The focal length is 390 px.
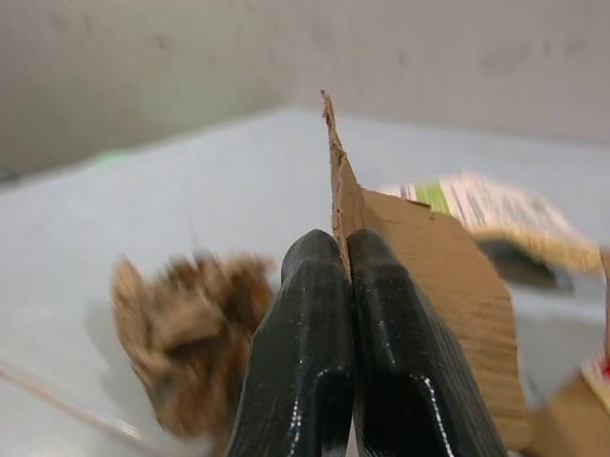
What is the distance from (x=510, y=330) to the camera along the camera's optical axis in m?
0.139

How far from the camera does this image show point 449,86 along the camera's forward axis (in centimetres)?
84.5

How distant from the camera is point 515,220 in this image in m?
0.271

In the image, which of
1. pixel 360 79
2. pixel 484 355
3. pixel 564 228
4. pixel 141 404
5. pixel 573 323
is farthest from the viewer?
pixel 360 79

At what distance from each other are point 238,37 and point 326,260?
34.50 inches

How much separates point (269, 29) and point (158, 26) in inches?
10.44

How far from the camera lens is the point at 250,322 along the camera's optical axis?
6.62 inches

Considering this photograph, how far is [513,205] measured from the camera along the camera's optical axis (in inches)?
11.90

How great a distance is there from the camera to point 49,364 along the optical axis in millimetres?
176

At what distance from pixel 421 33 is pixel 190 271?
81.5 cm

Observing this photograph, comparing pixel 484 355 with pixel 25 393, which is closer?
pixel 484 355

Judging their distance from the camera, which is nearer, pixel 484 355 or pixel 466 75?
pixel 484 355

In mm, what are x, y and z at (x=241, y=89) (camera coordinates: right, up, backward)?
(-142, 302, -864)

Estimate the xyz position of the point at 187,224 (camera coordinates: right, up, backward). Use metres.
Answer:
(-0.094, 0.000, -0.309)

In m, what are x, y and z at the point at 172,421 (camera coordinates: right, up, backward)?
(-0.046, -0.069, -0.133)

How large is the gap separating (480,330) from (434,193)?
20.1cm

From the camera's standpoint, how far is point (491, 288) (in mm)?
138

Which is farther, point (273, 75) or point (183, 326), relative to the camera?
point (273, 75)

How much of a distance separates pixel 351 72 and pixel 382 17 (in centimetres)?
12.8

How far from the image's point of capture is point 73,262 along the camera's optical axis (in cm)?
25.0

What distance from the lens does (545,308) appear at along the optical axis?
0.783 ft

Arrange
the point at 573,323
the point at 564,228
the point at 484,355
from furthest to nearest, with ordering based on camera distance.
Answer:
1. the point at 564,228
2. the point at 573,323
3. the point at 484,355
